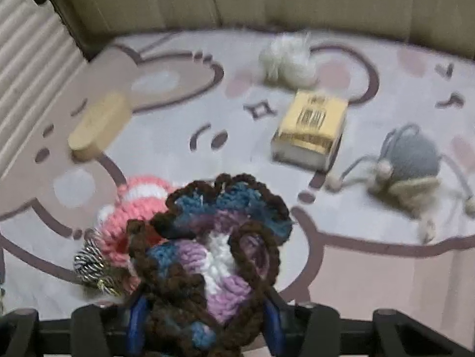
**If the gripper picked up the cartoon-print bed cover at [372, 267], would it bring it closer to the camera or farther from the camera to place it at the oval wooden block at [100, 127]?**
Farther

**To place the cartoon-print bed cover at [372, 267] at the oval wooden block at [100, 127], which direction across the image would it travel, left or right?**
Left

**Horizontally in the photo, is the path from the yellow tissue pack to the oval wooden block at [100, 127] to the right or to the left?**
Left

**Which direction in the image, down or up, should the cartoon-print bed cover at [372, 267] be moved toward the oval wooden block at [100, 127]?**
Up

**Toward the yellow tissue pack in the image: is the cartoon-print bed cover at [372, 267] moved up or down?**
Up

